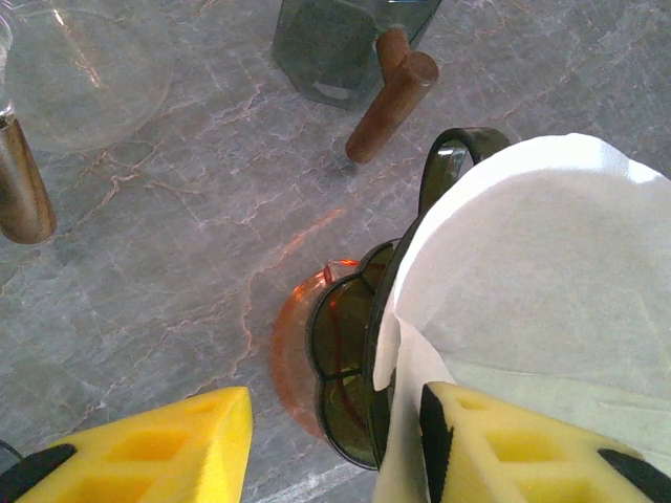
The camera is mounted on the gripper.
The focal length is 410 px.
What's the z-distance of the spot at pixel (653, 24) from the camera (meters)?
0.389 meters
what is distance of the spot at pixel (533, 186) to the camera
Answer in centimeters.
9.8 centimeters
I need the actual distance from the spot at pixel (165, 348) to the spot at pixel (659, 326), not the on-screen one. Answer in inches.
8.5 inches
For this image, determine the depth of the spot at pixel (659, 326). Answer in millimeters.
113 millimeters
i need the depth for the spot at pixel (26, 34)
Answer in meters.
0.237 meters
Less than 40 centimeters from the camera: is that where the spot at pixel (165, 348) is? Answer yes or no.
yes
